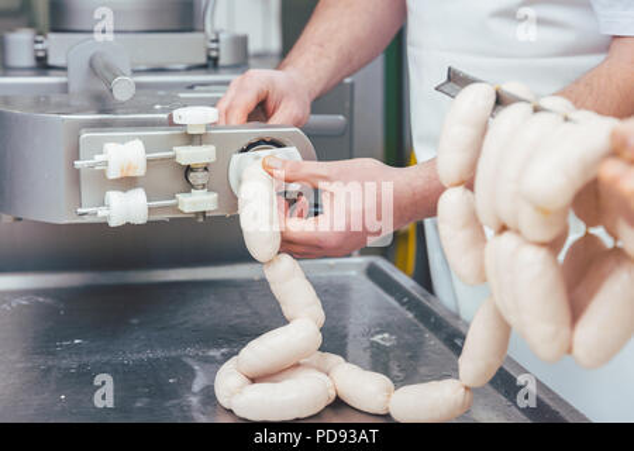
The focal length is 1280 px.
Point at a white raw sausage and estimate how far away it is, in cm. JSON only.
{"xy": [493, 159], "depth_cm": 123.7}
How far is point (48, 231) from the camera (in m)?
2.129
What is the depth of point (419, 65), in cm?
210.3
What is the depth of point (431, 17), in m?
2.035
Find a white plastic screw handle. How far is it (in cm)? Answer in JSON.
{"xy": [196, 116], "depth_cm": 157.6}
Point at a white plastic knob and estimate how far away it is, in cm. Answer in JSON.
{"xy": [124, 159], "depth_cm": 153.9}
